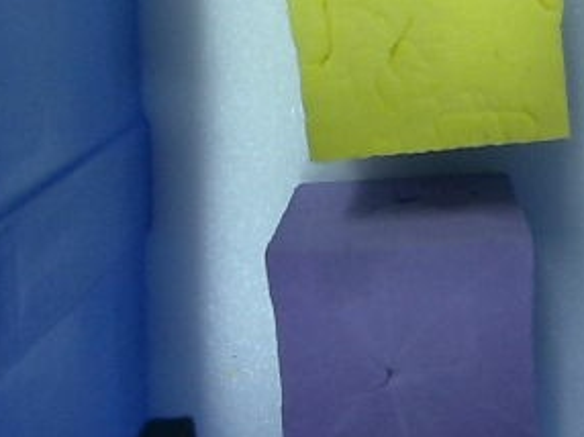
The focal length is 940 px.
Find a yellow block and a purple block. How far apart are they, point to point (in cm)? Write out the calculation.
Yellow block: pixel (421, 1), depth ≈ 20.1 cm
Purple block: pixel (401, 368), depth ≈ 21.5 cm
Offset across the image ≈ 8.2 cm
Depth offset = 21.5 - 20.1 = 1.4 cm
Distance = √(offset across the image² + depth offset²) = √(8.2² + 1.4²) = 8.3 cm
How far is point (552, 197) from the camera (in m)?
0.27
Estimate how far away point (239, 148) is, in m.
0.27
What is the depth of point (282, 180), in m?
0.27
